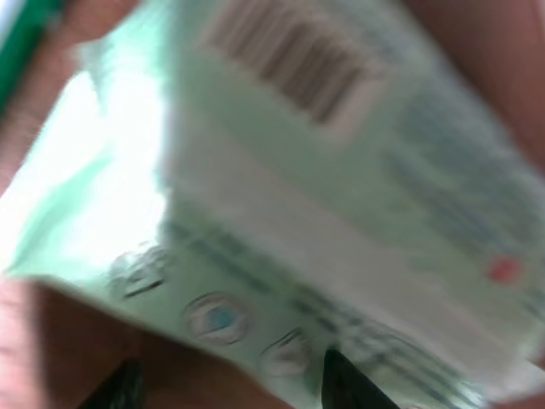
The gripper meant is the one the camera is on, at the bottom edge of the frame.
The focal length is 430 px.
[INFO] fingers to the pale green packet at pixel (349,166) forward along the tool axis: 2.7 centimeters
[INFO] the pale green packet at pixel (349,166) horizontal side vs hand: right
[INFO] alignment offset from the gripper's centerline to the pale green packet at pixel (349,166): right 3.0 centimeters, up 4.4 centimeters
